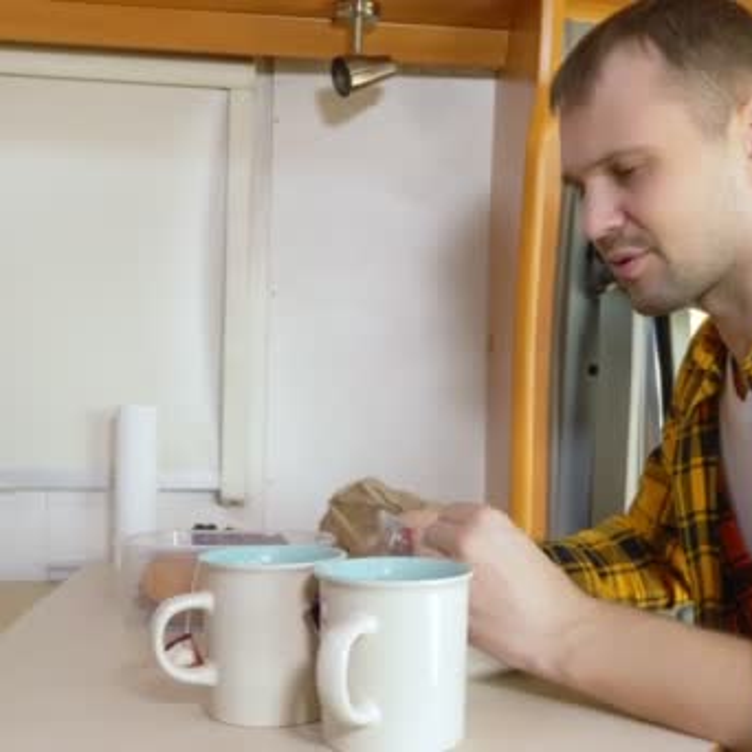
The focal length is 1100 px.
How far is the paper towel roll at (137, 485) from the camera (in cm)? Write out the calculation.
Edge pixels: (119, 407), (118, 565)
Real size ~ 21.2 cm
Size in pixels = sqrt((119 - 118)**2 + (565 - 407)**2) = 158 px
Distance from the camera = focal length * real size / size in pixels = 1100 * 21.2 / 158 = 147.6 cm
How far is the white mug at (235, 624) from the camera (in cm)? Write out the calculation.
Edge pixels: (157, 663), (344, 554)
Real size ~ 11.7 cm
Size in pixels = sqrt((344 - 157)**2 + (663 - 554)**2) = 216 px
Distance from the camera = focal length * real size / size in pixels = 1100 * 11.7 / 216 = 59.6 cm
